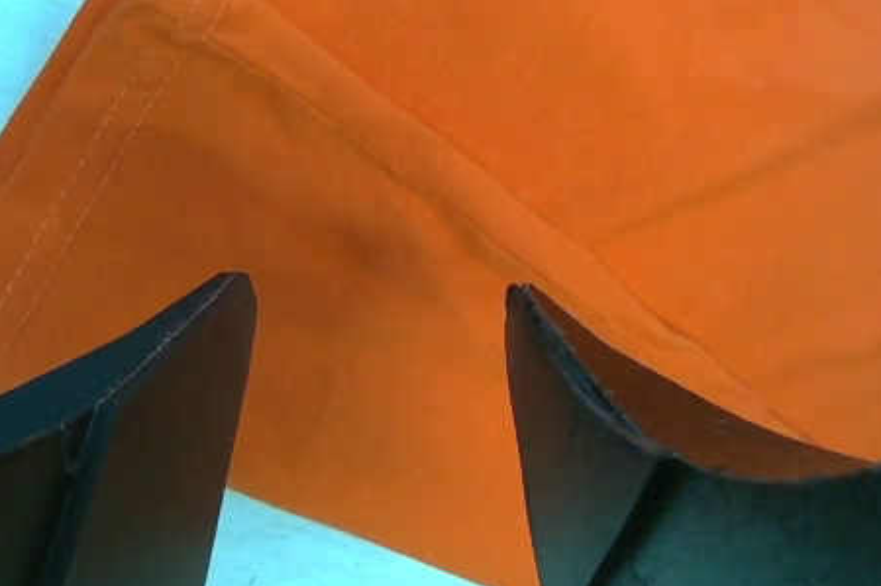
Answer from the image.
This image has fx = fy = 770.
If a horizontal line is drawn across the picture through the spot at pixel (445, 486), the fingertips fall above it.
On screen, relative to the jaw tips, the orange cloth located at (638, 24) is higher.
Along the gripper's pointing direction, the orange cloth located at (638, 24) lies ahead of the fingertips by 4.0 in.
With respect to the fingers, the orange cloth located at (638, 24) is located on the right.
